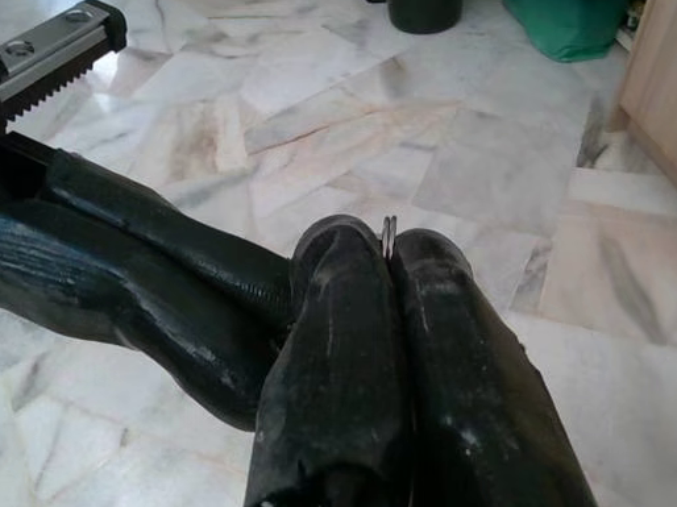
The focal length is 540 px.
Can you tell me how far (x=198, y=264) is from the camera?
11.2cm

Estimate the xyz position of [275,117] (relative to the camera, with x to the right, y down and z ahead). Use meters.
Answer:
(-0.155, -0.340, 1.339)

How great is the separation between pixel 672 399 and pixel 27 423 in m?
1.056

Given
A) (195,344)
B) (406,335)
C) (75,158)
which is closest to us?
(406,335)

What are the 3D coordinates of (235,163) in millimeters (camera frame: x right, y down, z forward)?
(-242, -210, 1263)

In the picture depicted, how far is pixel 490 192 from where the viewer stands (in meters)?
1.082

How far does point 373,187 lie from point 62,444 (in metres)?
0.741

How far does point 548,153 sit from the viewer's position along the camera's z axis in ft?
3.677

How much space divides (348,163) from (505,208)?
1.195ft

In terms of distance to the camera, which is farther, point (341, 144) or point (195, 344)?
point (341, 144)

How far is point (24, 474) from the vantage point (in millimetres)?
872

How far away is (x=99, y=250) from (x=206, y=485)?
82.0cm

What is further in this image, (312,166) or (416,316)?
(312,166)

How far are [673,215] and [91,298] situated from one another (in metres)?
1.113

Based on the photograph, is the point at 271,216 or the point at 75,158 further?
the point at 271,216

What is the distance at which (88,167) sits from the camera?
13.3 cm

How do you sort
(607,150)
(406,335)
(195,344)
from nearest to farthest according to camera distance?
(406,335) → (195,344) → (607,150)

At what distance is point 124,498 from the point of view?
83.3 centimetres

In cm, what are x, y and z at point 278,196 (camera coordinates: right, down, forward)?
(-13.0, -12.4, 117.6)

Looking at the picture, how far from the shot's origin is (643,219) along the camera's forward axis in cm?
98.4

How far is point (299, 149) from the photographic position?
125.2 cm

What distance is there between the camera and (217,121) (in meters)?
1.366
